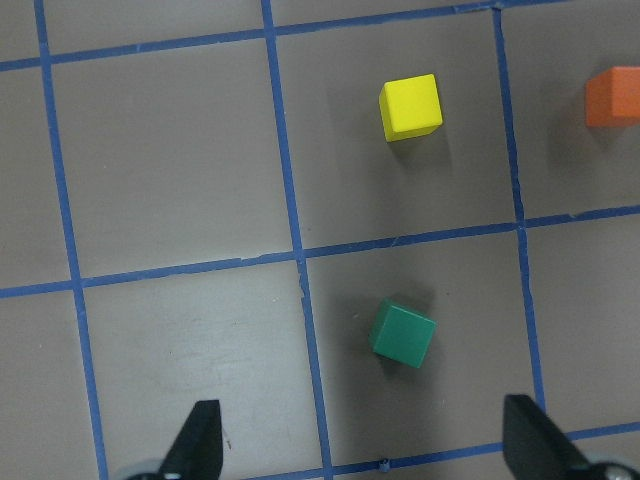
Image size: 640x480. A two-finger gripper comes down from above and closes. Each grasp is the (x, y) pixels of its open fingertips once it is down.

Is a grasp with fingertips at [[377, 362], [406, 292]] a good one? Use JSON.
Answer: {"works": true}

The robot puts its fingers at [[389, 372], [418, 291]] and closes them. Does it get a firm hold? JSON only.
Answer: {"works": true}

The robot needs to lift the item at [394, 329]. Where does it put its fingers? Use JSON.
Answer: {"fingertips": [[389, 370], [409, 289]]}

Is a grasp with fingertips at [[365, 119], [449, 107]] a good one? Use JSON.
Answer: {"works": true}

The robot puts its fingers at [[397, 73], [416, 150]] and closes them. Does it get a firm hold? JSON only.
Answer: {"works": true}

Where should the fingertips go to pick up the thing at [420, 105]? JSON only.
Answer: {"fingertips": [[405, 149], [407, 73]]}

